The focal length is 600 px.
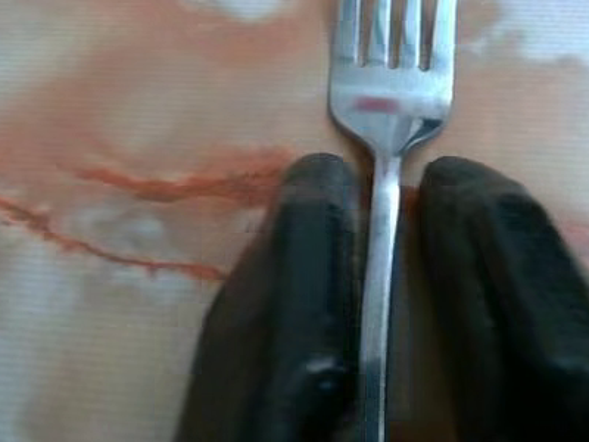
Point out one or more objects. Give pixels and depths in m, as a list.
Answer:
- silver four-tined metal fork (393, 75): 0.115 m

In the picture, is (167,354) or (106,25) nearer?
(167,354)

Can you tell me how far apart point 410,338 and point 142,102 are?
6.6 cm

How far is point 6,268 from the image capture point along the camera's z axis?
103 millimetres

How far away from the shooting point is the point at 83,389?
0.095 metres

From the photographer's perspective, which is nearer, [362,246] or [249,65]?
[362,246]

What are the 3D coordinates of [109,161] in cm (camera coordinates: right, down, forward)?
(-3.4, -1.1, 10.8)

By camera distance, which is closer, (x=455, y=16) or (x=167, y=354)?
(x=167, y=354)

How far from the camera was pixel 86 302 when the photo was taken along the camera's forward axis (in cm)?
10.2

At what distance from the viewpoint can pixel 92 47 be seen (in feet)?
0.385

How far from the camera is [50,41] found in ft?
0.391

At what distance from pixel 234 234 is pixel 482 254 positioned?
0.160 feet

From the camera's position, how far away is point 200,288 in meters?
0.102

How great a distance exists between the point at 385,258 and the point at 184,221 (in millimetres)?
37

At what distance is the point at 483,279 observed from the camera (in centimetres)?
6.9

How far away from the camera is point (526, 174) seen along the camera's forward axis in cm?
10.6

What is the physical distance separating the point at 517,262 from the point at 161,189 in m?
0.067

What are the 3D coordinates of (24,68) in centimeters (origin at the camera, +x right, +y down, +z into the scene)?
(-5.4, -3.0, 11.7)
